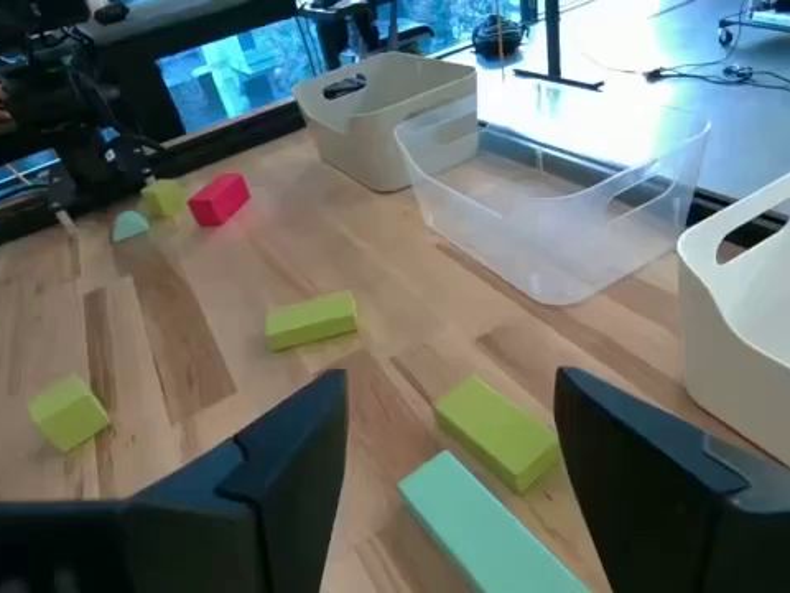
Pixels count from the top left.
If this photo were flipped vertically, which side of the teal block @ <504, 559> would the small yellow-green block @ <315, 320> appear on, left or right?
left
Under the convention that brightness falls off with distance from the lens in a depth image, which object shows up more dimly, the small yellow-green block @ <315, 320> or the teal block @ <504, 559>?
the small yellow-green block
Is pulling the small yellow-green block @ <315, 320> to the left in the photo a way to move it away from the teal block @ <504, 559>?
yes
Would the teal block @ <504, 559> lead if the teal block @ <504, 559> and the small yellow-green block @ <315, 320> got reeled in toward the camera together?
yes
